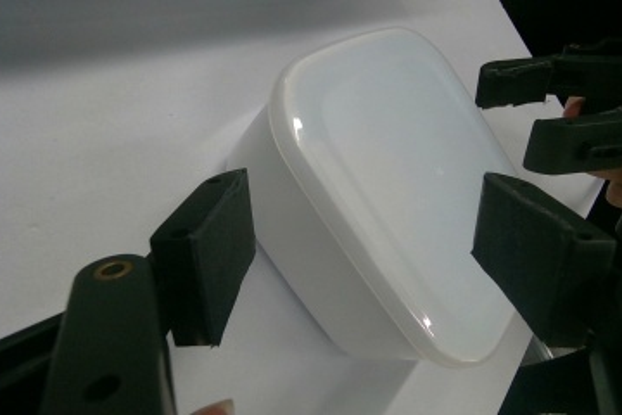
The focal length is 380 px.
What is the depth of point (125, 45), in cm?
15.1
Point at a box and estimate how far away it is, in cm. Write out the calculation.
Position in the image: (380, 189)
Edges: (299, 59), (481, 363)
Apparent size = √((481 - 299)² + (363 - 59)²) = 354 px
Real size ≈ 11.5 cm
Depth = focal length · real size / apparent size = 380 · 11.5 / 354 = 12.3 cm
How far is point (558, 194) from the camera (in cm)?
36.5
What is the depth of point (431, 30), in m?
0.320
